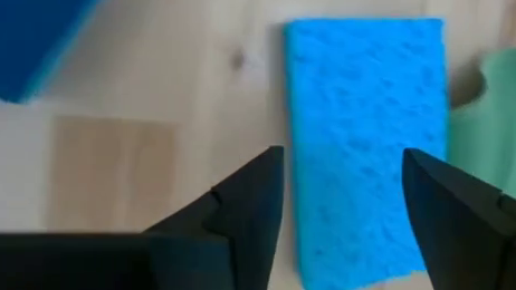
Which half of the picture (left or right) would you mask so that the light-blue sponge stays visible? Left.
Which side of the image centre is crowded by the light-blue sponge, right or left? Right.
